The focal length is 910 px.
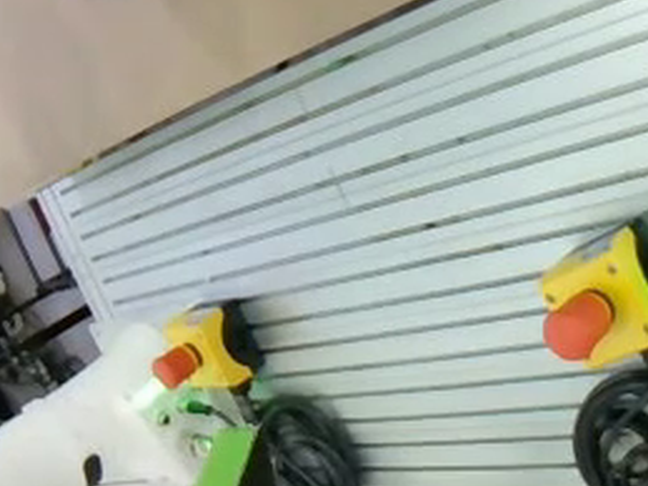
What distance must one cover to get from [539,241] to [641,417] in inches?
6.23

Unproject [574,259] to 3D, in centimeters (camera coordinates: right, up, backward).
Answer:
(17.6, -1.2, -62.5)

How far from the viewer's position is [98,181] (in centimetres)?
104.7

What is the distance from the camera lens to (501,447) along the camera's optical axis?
80.7cm

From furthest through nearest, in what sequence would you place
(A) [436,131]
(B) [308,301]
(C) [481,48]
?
(B) [308,301], (A) [436,131], (C) [481,48]

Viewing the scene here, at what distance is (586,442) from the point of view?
69.3cm

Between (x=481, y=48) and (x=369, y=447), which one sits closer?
(x=481, y=48)

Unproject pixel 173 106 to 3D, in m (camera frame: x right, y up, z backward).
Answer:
(-0.113, 0.099, -0.665)

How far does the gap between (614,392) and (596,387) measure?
0.018 metres

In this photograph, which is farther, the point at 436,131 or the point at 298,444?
the point at 298,444

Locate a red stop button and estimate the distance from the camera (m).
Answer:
(596, 304), 0.573 m

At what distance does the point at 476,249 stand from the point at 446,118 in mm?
110

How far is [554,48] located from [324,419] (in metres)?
0.499

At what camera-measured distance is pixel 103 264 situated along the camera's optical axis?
1.117 metres

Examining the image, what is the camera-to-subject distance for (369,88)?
719 mm

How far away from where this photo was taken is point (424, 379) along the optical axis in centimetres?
83.1

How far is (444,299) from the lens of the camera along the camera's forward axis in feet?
2.518

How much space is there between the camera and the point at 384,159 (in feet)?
2.428
